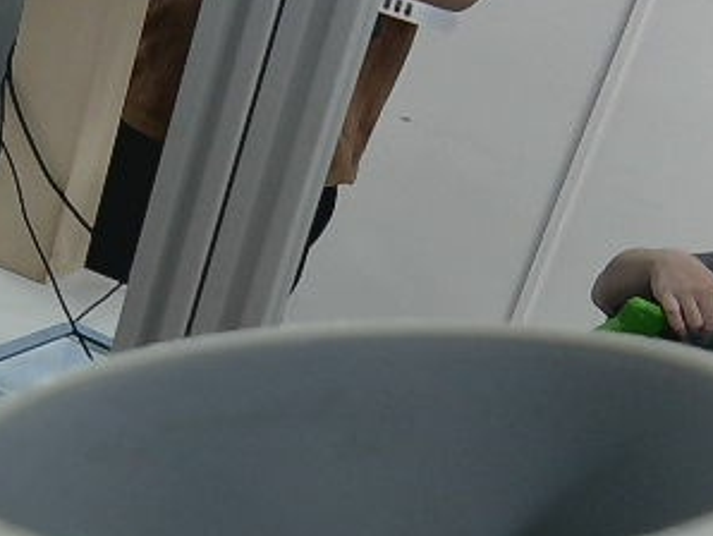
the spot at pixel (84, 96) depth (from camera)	1132 mm.
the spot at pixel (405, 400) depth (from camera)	148 mm.
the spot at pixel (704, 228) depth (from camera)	2276 mm.
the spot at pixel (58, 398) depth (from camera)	126 mm.
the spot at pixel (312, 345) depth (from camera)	146 mm.
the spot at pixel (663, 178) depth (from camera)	2275 mm.
